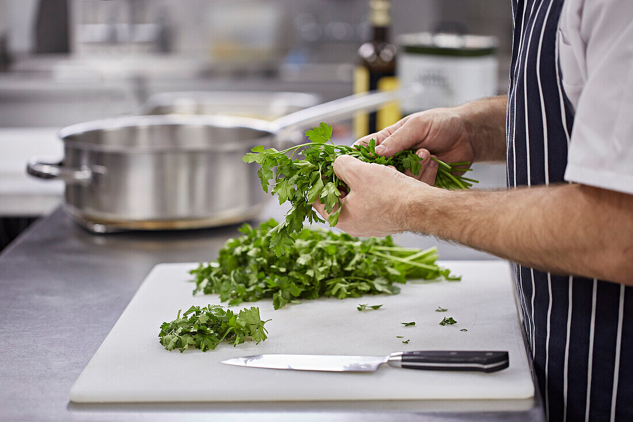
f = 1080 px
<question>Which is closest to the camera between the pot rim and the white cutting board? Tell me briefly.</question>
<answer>The white cutting board is the nearer one.</answer>
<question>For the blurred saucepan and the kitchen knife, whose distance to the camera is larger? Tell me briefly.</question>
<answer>The blurred saucepan sits farther back.</answer>
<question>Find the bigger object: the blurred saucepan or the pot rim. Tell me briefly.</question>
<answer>The blurred saucepan, in real size.</answer>
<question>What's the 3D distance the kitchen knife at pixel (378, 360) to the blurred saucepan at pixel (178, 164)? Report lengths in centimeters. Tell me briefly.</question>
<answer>They're about 45.0 cm apart.</answer>
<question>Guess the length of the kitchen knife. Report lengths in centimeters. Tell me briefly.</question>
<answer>I make the kitchen knife about 24.5 cm.</answer>
